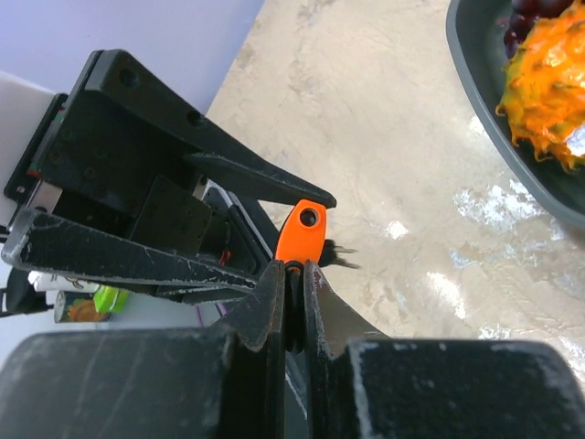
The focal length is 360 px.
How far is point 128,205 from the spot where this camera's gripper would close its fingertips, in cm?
8.8

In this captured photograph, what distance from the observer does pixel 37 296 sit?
1849mm

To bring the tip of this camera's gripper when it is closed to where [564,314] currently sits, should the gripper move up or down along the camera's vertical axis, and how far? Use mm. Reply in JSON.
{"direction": "down", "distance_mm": 48}

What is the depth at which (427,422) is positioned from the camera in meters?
0.029

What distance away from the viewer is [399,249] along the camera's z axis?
1.203ft

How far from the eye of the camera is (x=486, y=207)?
0.314 meters

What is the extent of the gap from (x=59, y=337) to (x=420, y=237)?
1.147 feet

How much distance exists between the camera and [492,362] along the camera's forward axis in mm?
32

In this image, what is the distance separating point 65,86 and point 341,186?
1.650 feet

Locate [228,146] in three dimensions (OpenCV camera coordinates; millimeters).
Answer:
(-34, -37, 170)

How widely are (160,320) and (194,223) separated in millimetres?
553

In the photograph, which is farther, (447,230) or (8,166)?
(447,230)

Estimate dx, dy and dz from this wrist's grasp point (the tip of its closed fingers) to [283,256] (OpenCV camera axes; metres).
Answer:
(-0.006, -0.004, 0.012)

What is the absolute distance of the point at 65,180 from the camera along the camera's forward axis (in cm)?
14.5

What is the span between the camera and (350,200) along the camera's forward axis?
42.1 cm

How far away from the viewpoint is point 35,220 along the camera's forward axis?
0.418 feet

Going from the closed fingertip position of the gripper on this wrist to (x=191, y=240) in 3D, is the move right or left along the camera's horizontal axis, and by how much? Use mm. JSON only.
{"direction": "left", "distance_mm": 61}

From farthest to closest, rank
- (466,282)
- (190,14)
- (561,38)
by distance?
(190,14) → (466,282) → (561,38)

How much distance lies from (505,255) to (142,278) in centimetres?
27.9

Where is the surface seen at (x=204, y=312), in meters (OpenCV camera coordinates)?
(-0.156, 0.142, 0.586)

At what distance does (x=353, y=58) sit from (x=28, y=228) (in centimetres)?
42.3

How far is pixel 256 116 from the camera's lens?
58.3 centimetres

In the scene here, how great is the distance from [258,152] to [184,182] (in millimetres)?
377

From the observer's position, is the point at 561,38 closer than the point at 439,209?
Yes

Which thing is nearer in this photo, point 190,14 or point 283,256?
point 283,256

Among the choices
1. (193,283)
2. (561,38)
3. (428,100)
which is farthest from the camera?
(428,100)

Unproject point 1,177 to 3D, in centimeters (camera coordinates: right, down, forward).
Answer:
(-11.6, -1.8, 13.8)
